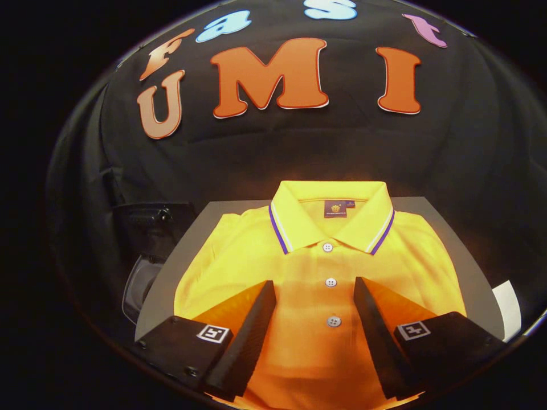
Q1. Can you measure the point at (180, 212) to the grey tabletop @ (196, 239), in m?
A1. ~0.187 m.

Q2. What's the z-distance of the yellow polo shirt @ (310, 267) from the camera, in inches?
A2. ~6.8 in.

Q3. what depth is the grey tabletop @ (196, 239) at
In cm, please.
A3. ~25.0 cm.

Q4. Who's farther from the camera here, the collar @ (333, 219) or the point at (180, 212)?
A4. The point at (180, 212).

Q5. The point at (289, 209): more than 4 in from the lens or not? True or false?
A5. True.

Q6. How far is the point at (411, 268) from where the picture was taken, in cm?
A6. ~13.7 cm.

